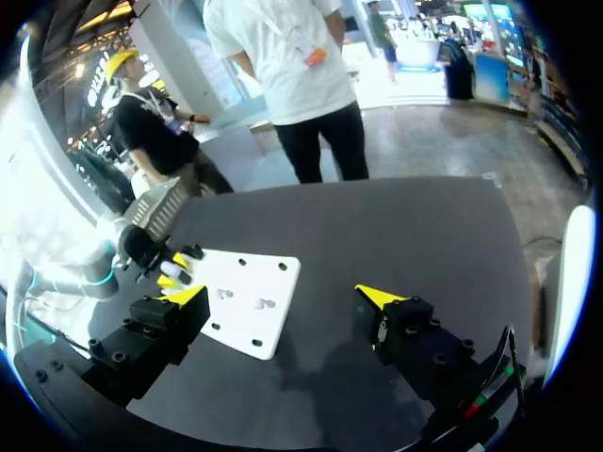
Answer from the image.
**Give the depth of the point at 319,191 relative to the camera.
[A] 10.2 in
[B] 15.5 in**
B

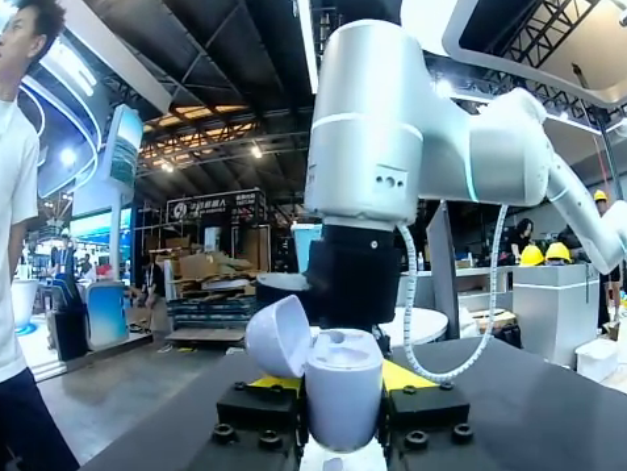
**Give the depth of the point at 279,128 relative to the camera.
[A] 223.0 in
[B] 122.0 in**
A

